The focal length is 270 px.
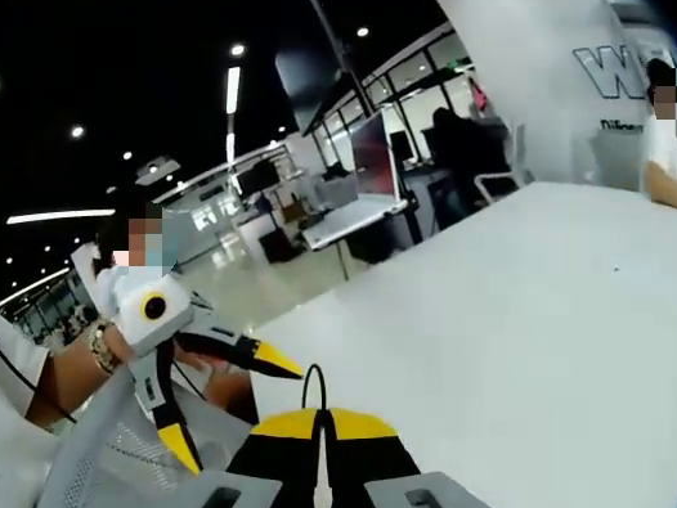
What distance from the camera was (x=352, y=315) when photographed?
0.479 m

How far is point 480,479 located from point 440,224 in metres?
2.040

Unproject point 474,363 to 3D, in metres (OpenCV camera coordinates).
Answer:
(0.163, 0.126, 0.276)

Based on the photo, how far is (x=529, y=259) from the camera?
0.422 m

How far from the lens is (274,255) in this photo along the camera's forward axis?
3.666 metres

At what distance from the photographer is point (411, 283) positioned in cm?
50.8

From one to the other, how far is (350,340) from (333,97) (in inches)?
20.48

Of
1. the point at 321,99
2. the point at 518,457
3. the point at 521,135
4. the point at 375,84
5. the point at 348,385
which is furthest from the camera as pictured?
the point at 375,84

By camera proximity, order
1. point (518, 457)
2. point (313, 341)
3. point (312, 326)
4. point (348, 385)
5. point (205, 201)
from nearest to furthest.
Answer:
point (518, 457)
point (348, 385)
point (313, 341)
point (312, 326)
point (205, 201)

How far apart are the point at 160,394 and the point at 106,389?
81 mm

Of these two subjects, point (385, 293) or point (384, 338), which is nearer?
point (384, 338)

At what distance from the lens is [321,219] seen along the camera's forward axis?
2.908ft

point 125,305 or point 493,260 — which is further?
point 493,260

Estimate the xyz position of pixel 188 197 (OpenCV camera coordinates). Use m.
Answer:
(-2.941, -1.165, 4.734)

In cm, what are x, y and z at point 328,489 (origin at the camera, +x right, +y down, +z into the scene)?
(-0.6, 22.1, 18.6)

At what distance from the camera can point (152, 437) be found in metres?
0.186

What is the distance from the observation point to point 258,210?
382.8 cm

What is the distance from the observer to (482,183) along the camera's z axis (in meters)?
1.558

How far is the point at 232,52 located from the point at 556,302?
320.0 cm

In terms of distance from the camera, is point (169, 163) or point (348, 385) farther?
point (169, 163)

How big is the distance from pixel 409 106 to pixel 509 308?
394.9cm

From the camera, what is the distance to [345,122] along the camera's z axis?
4778mm

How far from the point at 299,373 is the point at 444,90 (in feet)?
12.401
